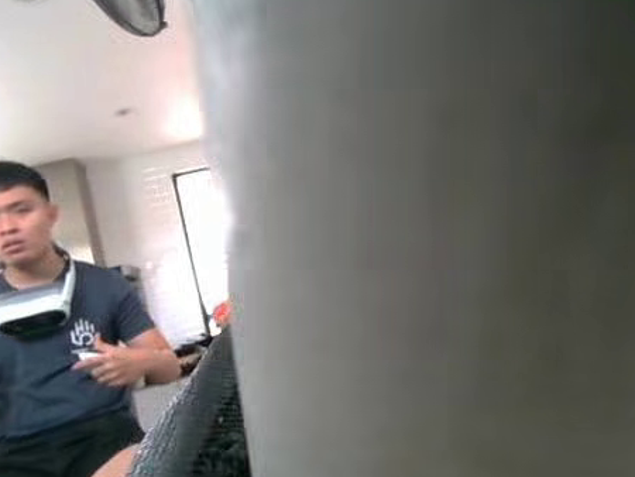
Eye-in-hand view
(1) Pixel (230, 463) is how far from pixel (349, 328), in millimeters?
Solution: Roughly 26 millimeters.
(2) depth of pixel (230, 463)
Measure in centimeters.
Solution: 6.5 centimeters.
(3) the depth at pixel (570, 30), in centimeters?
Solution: Estimated at 3.9 centimeters.
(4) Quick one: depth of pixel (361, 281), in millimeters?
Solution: I'd say 49 millimeters.
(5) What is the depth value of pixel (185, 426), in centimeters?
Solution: Roughly 6.7 centimeters.
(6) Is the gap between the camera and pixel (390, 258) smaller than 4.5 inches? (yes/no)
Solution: yes
